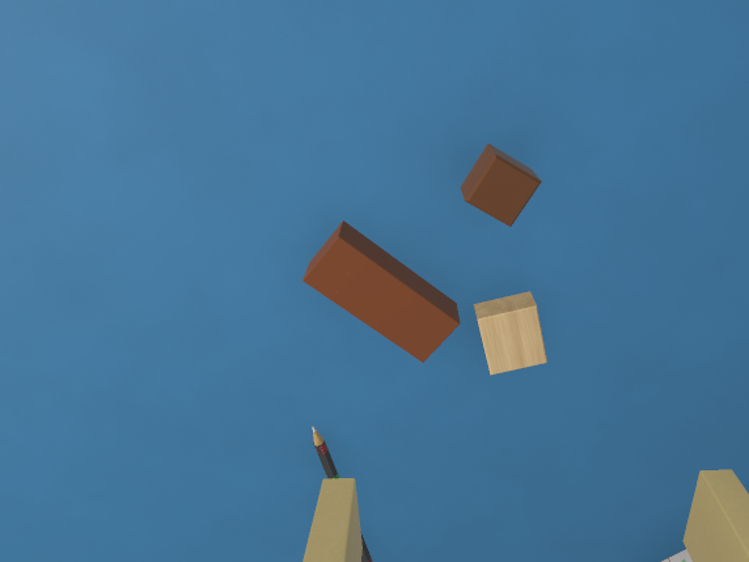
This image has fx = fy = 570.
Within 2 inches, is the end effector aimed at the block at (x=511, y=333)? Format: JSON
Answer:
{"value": false}
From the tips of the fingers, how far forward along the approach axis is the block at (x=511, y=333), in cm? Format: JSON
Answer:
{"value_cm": 17.2}
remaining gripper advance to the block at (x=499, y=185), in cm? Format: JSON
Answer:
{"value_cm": 16.8}
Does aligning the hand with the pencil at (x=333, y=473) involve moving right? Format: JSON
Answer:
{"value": false}
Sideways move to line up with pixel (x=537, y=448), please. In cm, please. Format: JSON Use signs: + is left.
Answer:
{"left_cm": -5.3}
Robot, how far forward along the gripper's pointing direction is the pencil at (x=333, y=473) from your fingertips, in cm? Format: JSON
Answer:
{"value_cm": 17.6}
